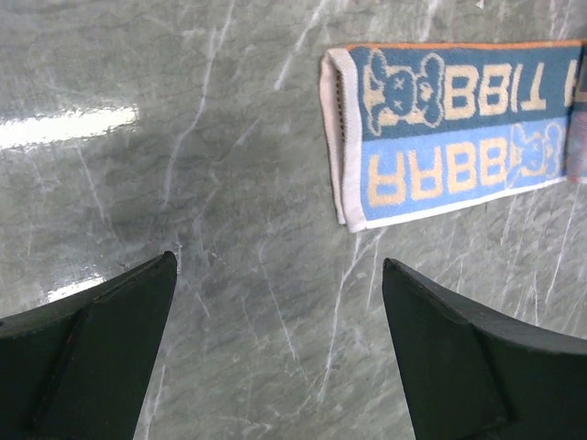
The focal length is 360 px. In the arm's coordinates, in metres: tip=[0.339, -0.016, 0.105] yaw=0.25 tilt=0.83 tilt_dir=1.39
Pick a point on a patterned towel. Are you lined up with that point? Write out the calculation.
Patterned towel: pixel (443, 127)
Going straight down, the gripper lands at: (223, 229)
Gap right in the picture ≈ 0.175 m
Gap up in the picture ≈ 0.073 m
Picture right, in the arm's axes = (cos(yaw), sin(yaw)) = (cos(0.25), sin(0.25)) = (0.969, 0.247)
Picture up, in the arm's axes = (-sin(yaw), cos(yaw)) = (-0.247, 0.969)
Move = gap right × picture right + gap up × picture up = 0.175 × (0.969, 0.247) + 0.073 × (-0.247, 0.969) = (0.152, 0.114) m
New position = tip + move = (0.339, -0.016) + (0.152, 0.114) = (0.491, 0.098) m
Distance to move = √(0.152² + 0.114²) = 0.190 m
Lined up (within 0.02 m)? 0.190 ≥ 0.02, so no
